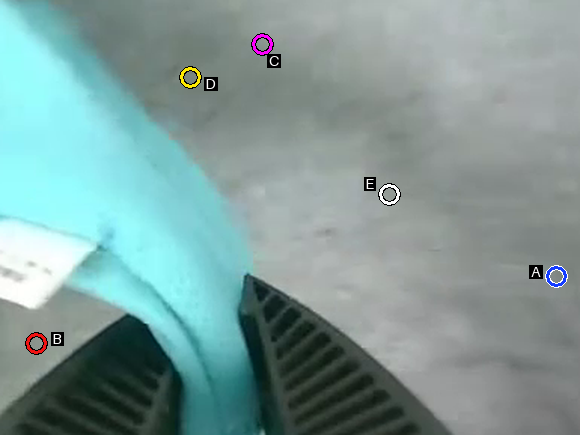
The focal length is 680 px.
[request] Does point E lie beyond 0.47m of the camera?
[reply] nope
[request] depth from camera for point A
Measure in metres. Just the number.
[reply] 0.303
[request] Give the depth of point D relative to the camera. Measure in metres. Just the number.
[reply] 0.284
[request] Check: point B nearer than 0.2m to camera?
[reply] nope
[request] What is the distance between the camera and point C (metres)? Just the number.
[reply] 0.288
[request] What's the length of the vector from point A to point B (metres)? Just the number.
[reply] 0.222
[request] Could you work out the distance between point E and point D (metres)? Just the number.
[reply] 0.099
